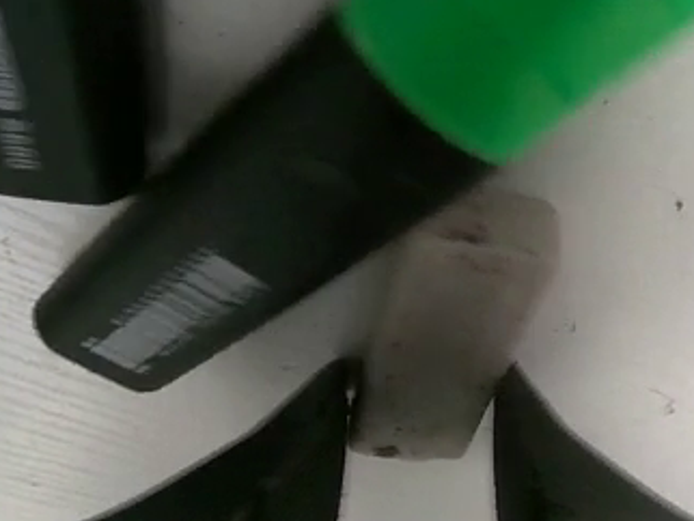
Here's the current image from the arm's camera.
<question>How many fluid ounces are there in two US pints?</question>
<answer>There are 32 US fluid ounces in two US pints.</answer>
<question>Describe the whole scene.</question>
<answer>Two dark gripper fingers reach in from the bottom edge, on either side of a worn, pale grey block that looks like an eraser. A chunky black and green object that looks like a highlighter lies diagonally beside it, with another dark object at the upper left. Everything rests on a whitish surface with a few small dark marks.</answer>
<question>How far would I have to move to get from the spot at (268, 384) to the small pale eraser seen at (460, 291) in a straight line in centimeters?</question>
<answer>4.9</answer>
<question>How far off is the spot at (585, 248) from whoever took this picture in centimeters?</question>
<answer>12.2</answer>
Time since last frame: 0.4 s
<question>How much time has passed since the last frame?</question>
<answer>0.4 s</answer>
<question>What depth does the camera see the small pale eraser seen at (460, 291) at in centimeters?</question>
<answer>11.7</answer>
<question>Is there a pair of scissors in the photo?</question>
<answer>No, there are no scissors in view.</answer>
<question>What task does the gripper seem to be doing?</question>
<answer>Grasping a small, pale block</answer>
